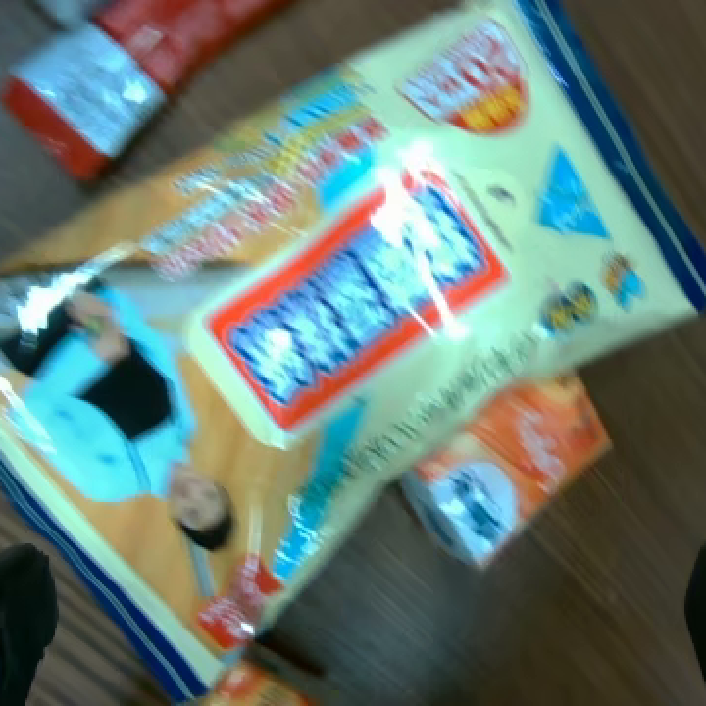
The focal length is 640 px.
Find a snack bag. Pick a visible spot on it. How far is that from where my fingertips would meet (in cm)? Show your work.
Where the fingertips would meet: at (364, 579), depth ≈ 9.5 cm
Snack bag: at (199, 371), depth ≈ 18.2 cm
Forward = object depth - fingertip depth = 18.2 - 9.5 = 8.7 cm
Right of the fingertips ≈ -4.8 cm
Down from the fingertips ≈ -2.9 cm
Distance = sqrt(forward^2 + right^2 + down^2) = sqrt(8.7^2 + (-4.8)^2 + (-2.9)^2) = 10.4 cm
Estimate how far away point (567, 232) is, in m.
0.20
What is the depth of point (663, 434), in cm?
28.6
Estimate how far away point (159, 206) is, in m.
0.18
